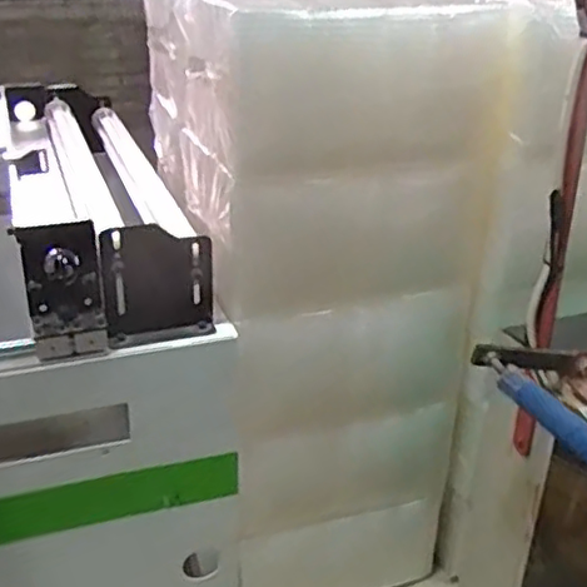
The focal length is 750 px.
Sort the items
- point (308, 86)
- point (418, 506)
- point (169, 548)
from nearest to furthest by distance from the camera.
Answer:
point (308, 86)
point (169, 548)
point (418, 506)

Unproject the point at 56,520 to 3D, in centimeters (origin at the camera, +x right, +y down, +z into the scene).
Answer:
(-40.9, 39.1, 128.7)

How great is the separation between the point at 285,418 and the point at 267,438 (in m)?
0.054

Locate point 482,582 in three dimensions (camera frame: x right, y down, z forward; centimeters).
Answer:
(40.2, 61.6, 161.5)

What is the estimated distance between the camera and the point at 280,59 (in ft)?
3.632

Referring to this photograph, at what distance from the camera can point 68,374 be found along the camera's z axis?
1.174 m

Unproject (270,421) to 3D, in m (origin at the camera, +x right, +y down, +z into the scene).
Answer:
(-0.041, 0.233, 1.372)

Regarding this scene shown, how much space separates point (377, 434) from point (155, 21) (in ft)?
3.148

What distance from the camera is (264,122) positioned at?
1.154 m

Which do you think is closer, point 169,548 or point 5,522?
point 5,522

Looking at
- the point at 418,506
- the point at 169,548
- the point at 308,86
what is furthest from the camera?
the point at 418,506

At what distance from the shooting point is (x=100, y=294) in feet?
3.957

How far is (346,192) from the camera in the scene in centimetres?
126.9

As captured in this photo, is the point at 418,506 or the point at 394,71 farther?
the point at 418,506

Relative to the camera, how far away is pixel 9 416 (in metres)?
1.173

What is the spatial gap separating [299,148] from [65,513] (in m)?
0.741

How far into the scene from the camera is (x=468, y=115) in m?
1.245

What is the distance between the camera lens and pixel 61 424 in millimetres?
1218

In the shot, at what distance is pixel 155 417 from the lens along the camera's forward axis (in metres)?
1.278

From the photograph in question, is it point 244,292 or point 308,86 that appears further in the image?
point 244,292

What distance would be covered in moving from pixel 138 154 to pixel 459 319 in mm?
1146

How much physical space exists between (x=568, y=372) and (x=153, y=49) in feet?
3.522

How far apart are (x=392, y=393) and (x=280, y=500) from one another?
0.304 m
